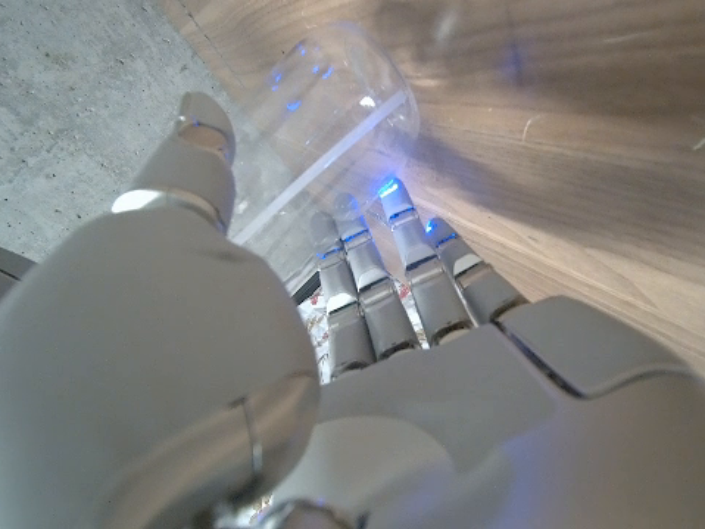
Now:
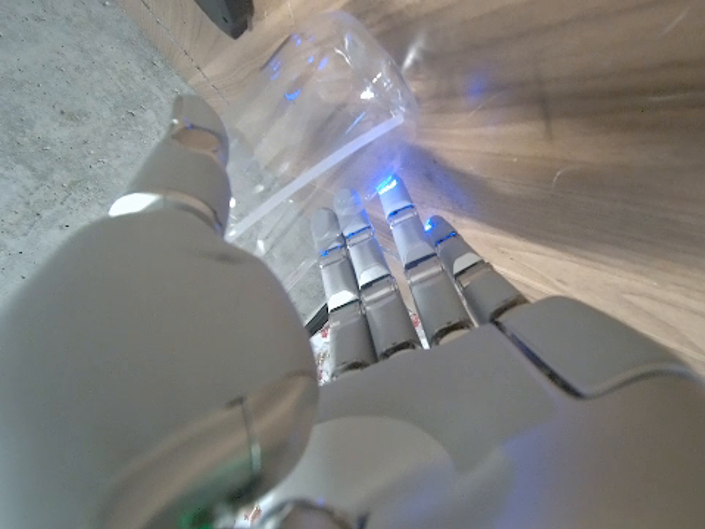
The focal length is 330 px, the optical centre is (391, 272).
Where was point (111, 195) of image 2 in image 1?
[99, 147]
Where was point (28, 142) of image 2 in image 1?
[12, 84]
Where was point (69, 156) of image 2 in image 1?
[56, 103]
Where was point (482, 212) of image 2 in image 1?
[462, 168]
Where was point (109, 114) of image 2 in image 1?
[97, 60]
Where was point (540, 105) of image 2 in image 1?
[512, 49]
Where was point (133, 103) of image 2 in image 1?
[122, 51]
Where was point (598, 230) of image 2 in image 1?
[563, 181]
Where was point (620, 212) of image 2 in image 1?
[581, 161]
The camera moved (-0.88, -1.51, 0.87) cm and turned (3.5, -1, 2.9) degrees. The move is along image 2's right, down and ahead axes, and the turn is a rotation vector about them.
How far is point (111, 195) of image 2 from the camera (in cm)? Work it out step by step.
In image 1: (99, 147)
Lens distortion: small, but non-square pixels can throw off triangulation
Depth by eye: about 64.9 cm
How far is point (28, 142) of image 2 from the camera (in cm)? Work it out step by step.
In image 1: (12, 84)
Lens distortion: small, but non-square pixels can throw off triangulation
Depth by eye: about 56.1 cm
